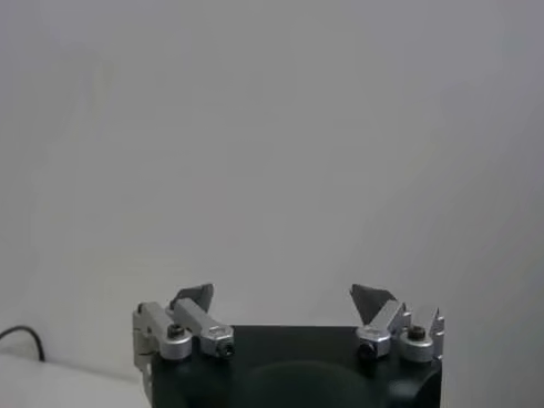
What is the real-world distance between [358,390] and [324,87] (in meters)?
0.42

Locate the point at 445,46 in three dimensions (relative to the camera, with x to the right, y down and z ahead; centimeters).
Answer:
(21.7, -19.7, 45.4)

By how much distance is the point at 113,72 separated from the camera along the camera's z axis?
0.52m

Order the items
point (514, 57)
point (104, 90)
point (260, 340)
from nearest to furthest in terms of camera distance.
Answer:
point (260, 340), point (514, 57), point (104, 90)

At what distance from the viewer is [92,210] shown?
0.55 meters

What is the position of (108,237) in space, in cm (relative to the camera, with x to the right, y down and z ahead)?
(-24.8, 5.1, 54.3)

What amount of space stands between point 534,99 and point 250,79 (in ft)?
1.17

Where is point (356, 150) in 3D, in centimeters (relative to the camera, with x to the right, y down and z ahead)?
(11.1, -7.1, 48.0)

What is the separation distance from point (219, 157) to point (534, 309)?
457 millimetres

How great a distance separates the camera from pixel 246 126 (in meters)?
0.50

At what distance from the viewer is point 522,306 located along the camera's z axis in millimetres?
467

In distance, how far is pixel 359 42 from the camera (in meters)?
0.47

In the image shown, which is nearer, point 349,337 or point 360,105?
point 349,337

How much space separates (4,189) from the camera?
1.888 ft

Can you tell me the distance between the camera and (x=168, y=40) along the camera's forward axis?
19.78 inches

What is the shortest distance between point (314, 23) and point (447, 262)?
1.168 ft

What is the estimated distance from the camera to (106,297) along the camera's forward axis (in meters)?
0.55

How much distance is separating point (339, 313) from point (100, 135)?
0.43 m

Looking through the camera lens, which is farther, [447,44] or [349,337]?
[447,44]

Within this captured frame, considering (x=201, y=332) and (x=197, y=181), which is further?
(x=197, y=181)

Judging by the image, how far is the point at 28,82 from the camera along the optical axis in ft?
1.80

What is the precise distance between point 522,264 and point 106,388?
59.3 cm

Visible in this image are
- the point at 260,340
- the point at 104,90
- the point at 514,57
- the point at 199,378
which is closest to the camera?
the point at 199,378
